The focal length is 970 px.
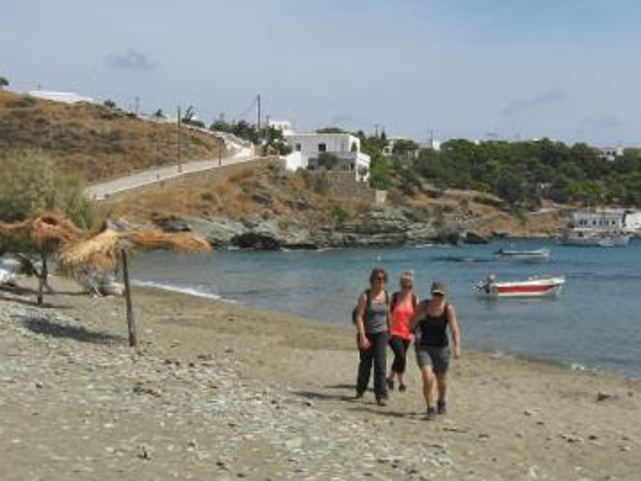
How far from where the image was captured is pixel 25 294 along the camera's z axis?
1100 inches

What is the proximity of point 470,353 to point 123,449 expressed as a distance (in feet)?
52.3

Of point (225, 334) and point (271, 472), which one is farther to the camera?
point (225, 334)

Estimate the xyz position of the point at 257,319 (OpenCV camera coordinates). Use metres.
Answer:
(-1.89, 2.36, 29.33)

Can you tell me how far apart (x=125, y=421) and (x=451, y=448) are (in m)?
3.59

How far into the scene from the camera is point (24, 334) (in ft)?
56.2

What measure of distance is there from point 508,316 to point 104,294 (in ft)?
50.6

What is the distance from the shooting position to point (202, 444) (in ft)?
32.1

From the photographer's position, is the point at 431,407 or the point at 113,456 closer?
the point at 113,456

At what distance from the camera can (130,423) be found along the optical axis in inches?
411

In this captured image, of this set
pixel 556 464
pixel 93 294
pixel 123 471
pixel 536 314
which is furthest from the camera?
pixel 536 314

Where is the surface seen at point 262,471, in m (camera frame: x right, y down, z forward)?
(-0.52, 2.08, 8.92)

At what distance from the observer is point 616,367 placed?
2317 centimetres

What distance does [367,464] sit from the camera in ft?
31.2

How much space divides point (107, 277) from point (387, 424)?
19.7m

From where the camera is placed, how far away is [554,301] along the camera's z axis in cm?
4430

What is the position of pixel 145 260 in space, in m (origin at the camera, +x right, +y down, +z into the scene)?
(-12.51, 1.44, 69.87)

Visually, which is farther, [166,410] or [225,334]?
[225,334]

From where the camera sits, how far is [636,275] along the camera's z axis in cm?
7038

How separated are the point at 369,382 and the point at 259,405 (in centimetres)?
372

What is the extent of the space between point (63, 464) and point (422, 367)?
5.40m

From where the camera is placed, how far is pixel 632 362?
24228 mm

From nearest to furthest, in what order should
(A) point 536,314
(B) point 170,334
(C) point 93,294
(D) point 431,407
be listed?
(D) point 431,407
(B) point 170,334
(C) point 93,294
(A) point 536,314
